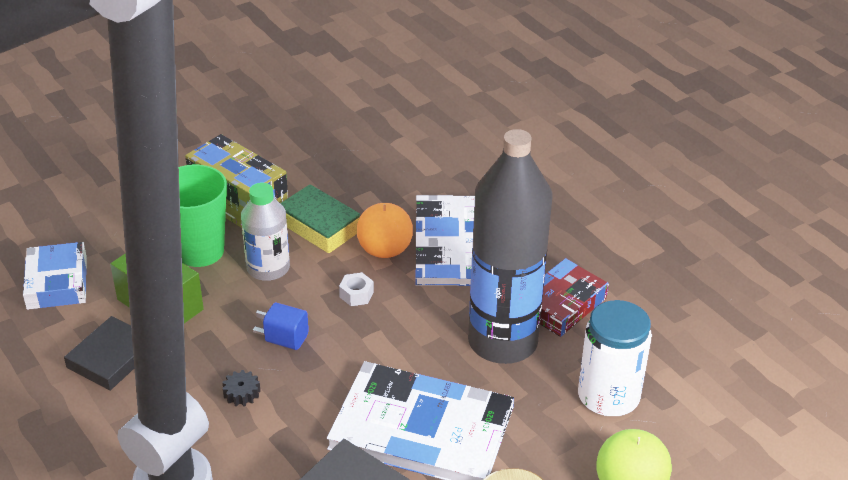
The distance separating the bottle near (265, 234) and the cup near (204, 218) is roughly eight centimetres.
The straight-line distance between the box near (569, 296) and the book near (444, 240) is twenty centimetres.
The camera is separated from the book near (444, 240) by one hundred seventy-two centimetres.
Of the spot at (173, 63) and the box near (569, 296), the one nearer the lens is the spot at (173, 63).
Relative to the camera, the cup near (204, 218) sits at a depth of one hundred sixty-three centimetres.
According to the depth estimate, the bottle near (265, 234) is one hundred sixty-two centimetres from the camera.
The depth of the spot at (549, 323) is one hundred sixty centimetres.
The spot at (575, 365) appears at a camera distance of one hundred fifty-seven centimetres.
